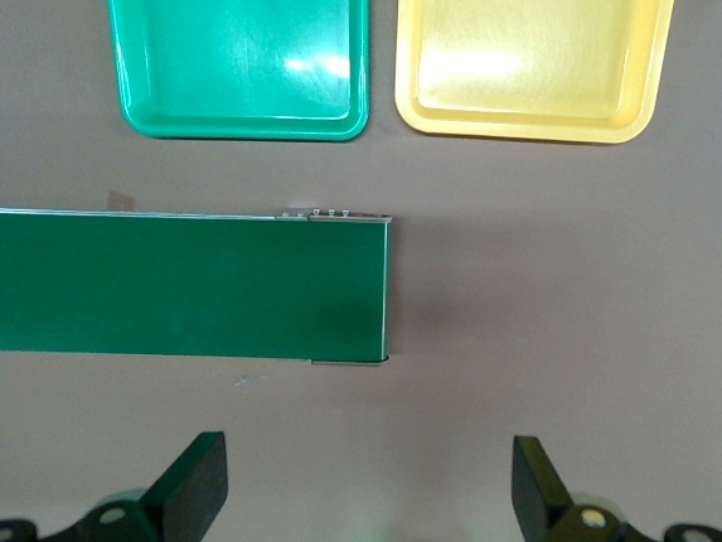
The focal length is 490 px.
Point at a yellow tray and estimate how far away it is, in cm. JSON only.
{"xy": [547, 53], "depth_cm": 50.3}
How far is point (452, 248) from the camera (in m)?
0.561
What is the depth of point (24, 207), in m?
0.546
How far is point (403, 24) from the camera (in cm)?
47.7
